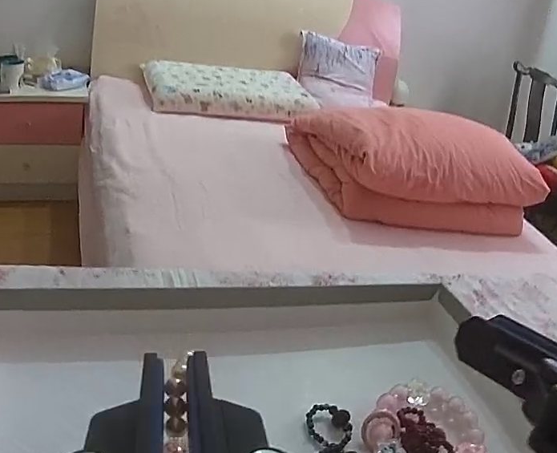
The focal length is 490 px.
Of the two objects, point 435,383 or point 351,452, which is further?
point 435,383

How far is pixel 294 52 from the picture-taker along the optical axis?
220.5 cm

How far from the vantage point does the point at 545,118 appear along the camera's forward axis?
2.577 meters

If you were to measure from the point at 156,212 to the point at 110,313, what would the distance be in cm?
82.8

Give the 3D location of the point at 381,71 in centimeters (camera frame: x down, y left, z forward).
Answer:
(-77.2, -54.0, 237.7)

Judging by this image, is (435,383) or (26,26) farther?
(26,26)

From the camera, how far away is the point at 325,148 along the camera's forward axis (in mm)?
1468

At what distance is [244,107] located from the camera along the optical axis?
1781 millimetres

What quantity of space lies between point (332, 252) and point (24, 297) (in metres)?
0.901

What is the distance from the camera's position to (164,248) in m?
0.954

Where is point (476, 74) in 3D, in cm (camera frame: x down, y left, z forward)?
(-92.1, -125.0, 276.5)

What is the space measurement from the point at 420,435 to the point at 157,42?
6.613 ft

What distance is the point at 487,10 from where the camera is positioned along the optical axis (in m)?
2.591

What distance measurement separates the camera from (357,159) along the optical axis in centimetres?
125.1

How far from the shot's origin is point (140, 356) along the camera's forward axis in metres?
0.267

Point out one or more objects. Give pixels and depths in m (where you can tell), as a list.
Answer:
- bed [217, 191]: 1.236 m
- pale pink bead bracelet [450, 439]
- black beaded string [337, 439]

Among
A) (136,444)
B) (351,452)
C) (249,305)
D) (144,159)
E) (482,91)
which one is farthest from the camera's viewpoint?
(482,91)

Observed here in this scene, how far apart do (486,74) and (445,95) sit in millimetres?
365
